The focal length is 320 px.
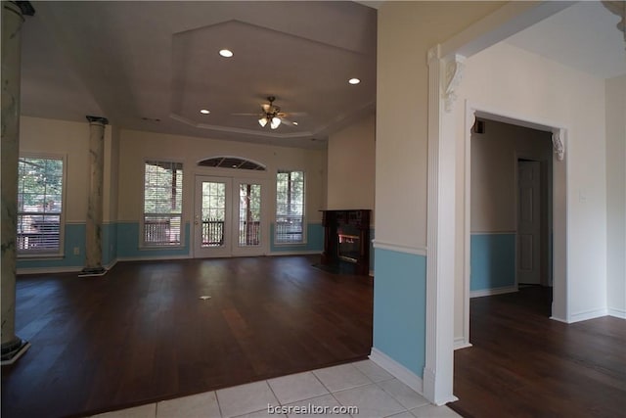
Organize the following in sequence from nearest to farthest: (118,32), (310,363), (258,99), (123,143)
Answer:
1. (310,363)
2. (118,32)
3. (258,99)
4. (123,143)

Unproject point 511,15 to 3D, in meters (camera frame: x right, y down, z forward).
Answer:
(0.97, -0.95, 1.55)

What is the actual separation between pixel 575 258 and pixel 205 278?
5.17 meters

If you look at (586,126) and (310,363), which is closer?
(310,363)

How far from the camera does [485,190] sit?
444cm

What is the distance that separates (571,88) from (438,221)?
9.94 feet

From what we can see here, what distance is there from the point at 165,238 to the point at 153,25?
5.30 metres

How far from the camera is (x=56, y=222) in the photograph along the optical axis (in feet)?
19.6

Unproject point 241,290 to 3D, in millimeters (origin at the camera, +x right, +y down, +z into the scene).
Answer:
(-1051, 1187, 4633)

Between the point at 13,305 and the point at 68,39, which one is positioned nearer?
the point at 13,305

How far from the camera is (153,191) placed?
722cm

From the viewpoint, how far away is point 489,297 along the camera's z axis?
4348 millimetres

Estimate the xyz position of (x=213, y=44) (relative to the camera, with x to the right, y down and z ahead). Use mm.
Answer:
(-1078, -1784, 3439)

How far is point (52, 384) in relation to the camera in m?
2.09

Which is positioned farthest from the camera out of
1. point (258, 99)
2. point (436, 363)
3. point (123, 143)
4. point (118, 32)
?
point (123, 143)

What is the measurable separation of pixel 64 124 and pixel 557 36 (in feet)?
25.0

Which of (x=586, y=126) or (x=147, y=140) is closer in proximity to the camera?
(x=586, y=126)

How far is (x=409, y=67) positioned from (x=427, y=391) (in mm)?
2152

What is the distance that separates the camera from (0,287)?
94.1 inches

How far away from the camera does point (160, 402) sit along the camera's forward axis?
190 cm

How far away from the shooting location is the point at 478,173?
173 inches

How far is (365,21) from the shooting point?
2902 millimetres

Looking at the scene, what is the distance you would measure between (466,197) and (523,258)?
3.46 metres
